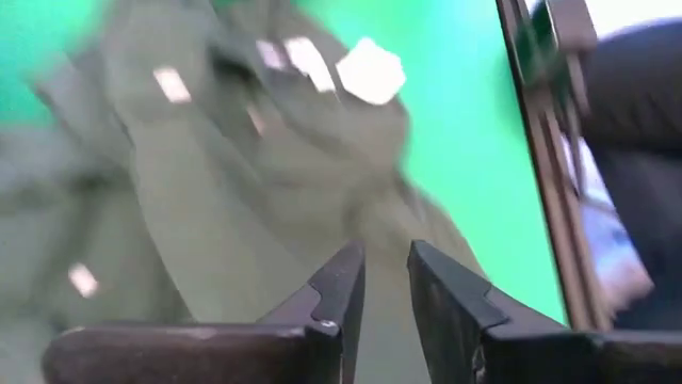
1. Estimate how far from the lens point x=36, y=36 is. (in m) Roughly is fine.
around 0.32 m
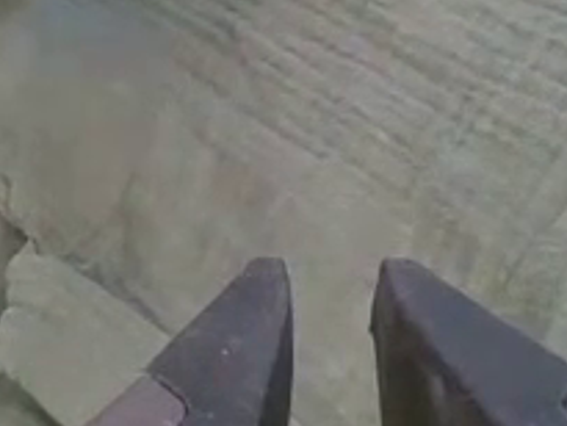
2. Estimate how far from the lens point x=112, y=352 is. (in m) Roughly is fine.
around 0.24 m
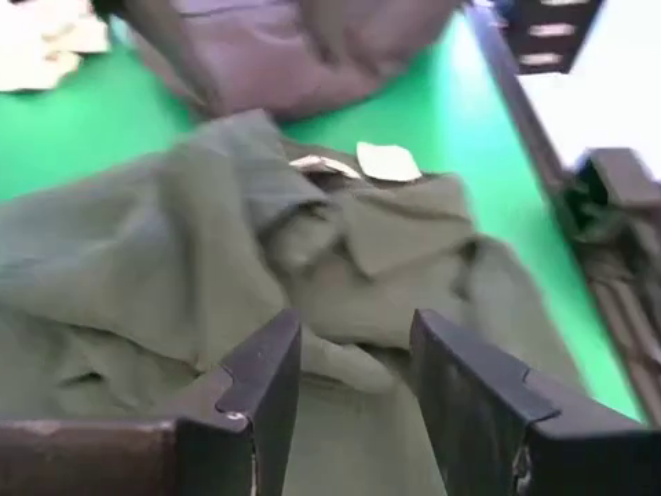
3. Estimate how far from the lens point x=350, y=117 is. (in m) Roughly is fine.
around 0.38 m
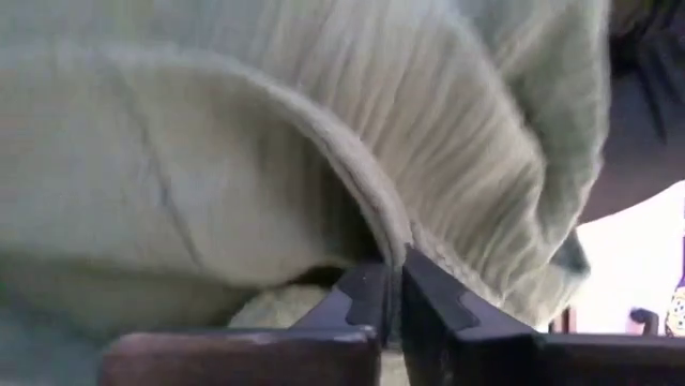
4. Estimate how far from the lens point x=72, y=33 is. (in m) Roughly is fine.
around 0.10 m
